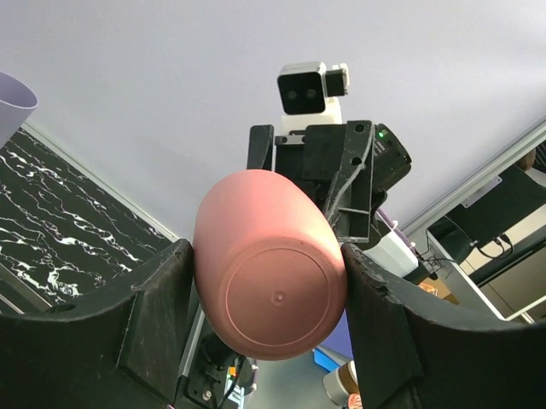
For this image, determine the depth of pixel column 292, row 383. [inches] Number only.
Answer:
28.3
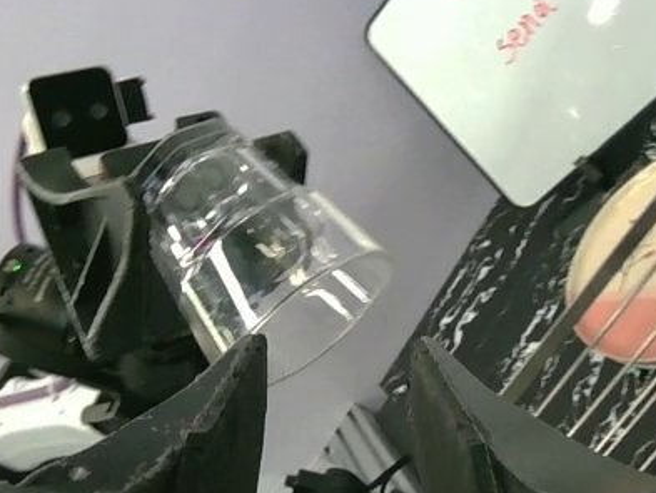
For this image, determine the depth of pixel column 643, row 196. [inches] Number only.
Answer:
22.8
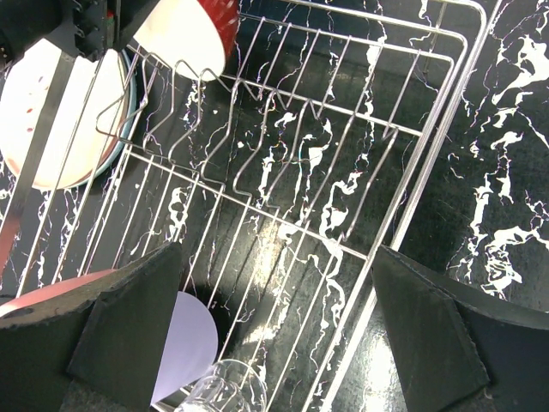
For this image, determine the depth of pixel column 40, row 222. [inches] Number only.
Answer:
16.3
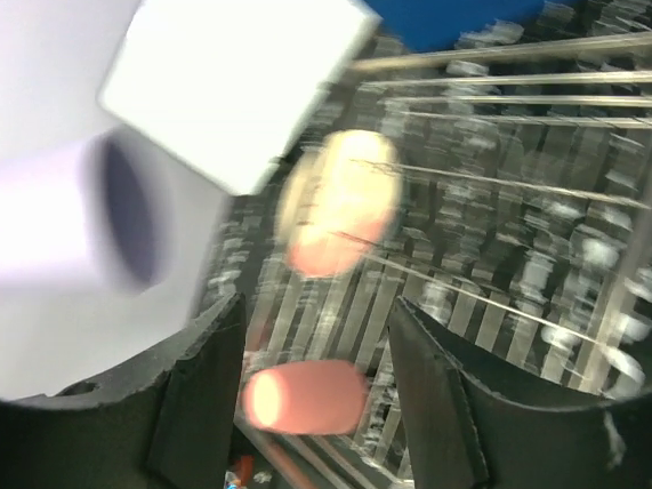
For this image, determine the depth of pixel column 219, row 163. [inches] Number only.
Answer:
30.2
